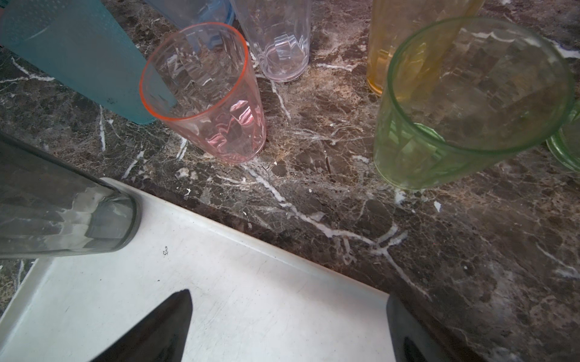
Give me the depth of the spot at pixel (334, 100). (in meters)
Around 0.224 meters.
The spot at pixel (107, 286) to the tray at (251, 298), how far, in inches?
It comes to 5.9 inches.
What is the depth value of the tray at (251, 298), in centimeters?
17.6 centimeters from the camera.
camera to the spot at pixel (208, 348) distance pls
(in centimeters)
Approximately 17.0 centimeters.
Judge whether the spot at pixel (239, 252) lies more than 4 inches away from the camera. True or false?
True
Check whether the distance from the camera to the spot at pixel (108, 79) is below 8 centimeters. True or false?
False
